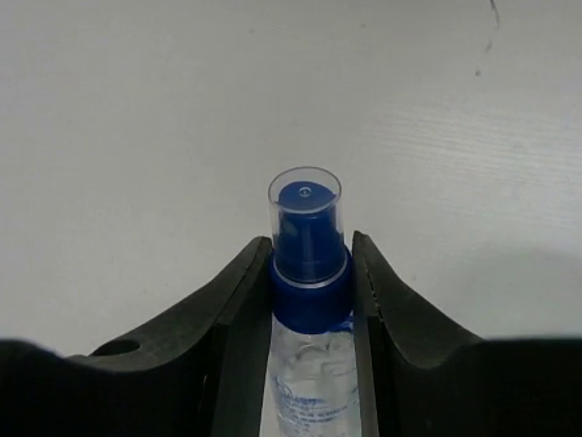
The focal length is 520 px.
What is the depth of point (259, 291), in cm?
11.2
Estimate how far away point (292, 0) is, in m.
0.40
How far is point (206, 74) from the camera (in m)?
0.40
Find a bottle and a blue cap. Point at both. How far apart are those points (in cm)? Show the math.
Bottle: at (313, 379), depth ≈ 14.0 cm
Blue cap: at (310, 261), depth ≈ 12.3 cm
Difference in the image plane ≈ 3.5 cm
Depth difference = 14.0 − 12.3 = 1.7 cm
Total distance = √(difference in the image plane² + depth difference²) = √(3.5² + 1.7²) = 3.9 cm
